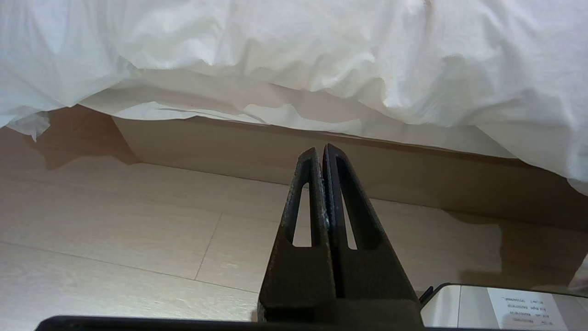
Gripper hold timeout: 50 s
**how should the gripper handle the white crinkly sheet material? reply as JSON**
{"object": "white crinkly sheet material", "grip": "light pinch on a loose fold", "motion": "slow lift, no sharp tugging", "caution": "could tear or snag"}

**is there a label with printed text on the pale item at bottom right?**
Yes, there is

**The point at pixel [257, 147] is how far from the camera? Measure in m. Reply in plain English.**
Around 0.791 m.

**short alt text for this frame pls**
Robot gripper over a pale wood-look surface

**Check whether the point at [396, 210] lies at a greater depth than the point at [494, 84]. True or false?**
True

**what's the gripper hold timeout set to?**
The gripper hold timeout is 50 s.

